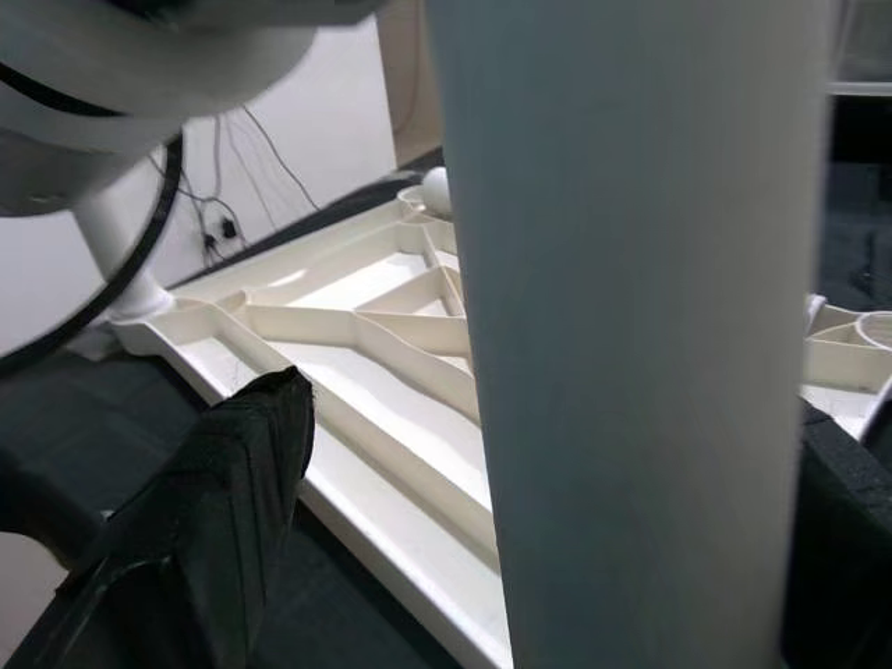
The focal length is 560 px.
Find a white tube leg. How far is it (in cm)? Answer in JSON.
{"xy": [608, 247], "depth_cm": 5.3}
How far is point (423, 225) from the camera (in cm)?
55.0
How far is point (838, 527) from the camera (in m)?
0.061
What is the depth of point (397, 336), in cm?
41.1
